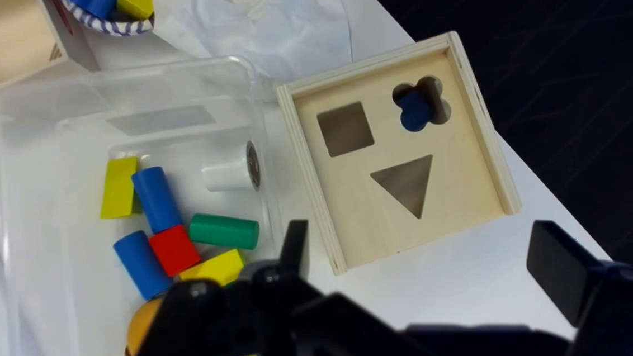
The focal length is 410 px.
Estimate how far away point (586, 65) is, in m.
1.23
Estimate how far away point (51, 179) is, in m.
0.40
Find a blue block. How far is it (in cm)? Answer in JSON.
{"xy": [132, 247], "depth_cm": 37.3}
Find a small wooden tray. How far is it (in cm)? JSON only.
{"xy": [406, 186], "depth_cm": 29.8}
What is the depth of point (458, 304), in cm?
41.2
